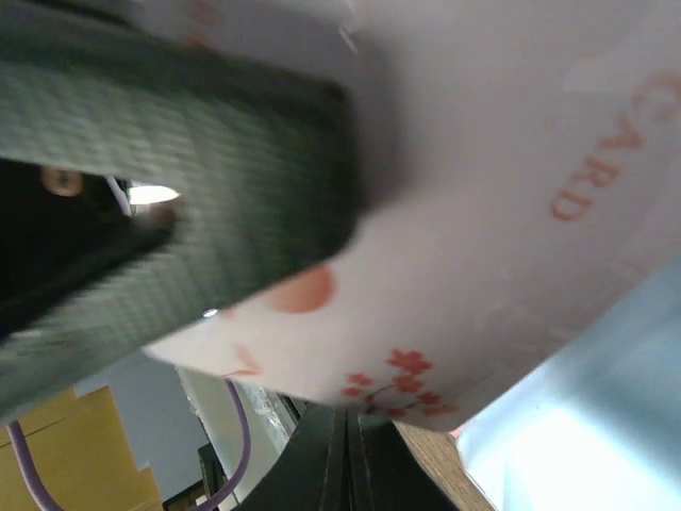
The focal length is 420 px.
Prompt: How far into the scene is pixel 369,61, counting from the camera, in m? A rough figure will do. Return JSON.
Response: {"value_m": 0.03}

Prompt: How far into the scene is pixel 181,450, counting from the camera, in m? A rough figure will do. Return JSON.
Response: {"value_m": 3.06}

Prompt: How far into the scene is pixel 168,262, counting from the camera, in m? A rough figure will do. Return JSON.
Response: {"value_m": 0.04}

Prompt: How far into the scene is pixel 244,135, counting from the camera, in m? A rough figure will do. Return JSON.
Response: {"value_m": 0.03}

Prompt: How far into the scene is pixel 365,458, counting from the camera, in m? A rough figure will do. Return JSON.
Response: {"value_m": 0.06}

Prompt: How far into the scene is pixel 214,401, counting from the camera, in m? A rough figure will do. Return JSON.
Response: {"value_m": 0.54}

